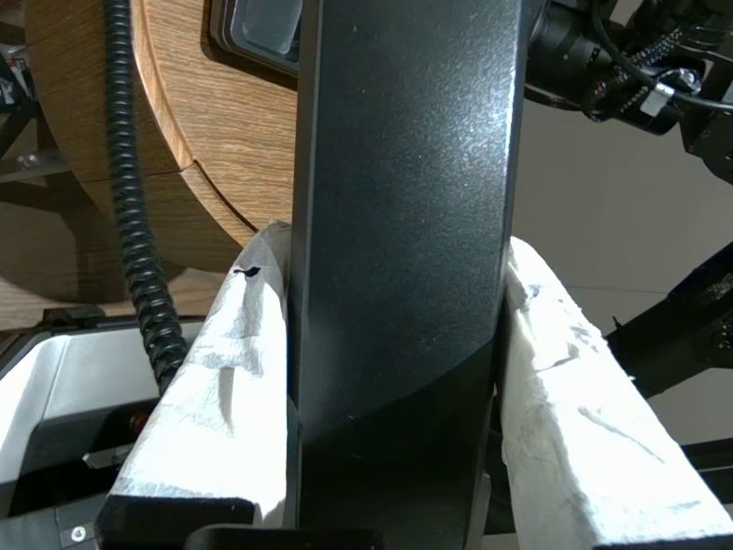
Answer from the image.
camera depth of point x=595, y=134: 1015 millimetres
point x=193, y=189 → point x=561, y=127 length: 826 millimetres
farther from camera (point x=561, y=127 vs point x=77, y=420): point x=561, y=127
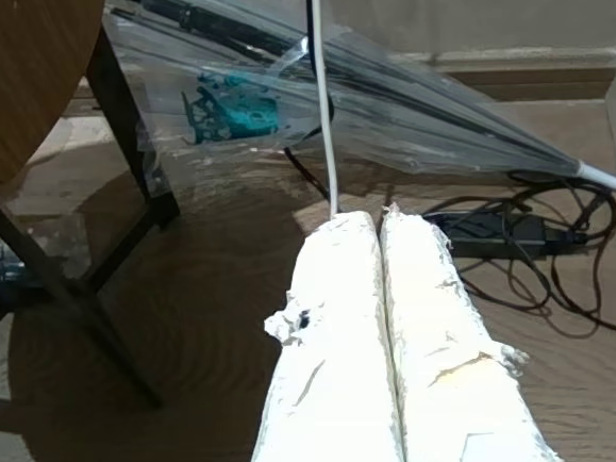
camera depth of point x=426, y=169: 815 millimetres
point x=148, y=87 → point x=287, y=85 length: 142 millimetres
farther from camera (point x=449, y=180 vs point x=287, y=85): point x=449, y=180
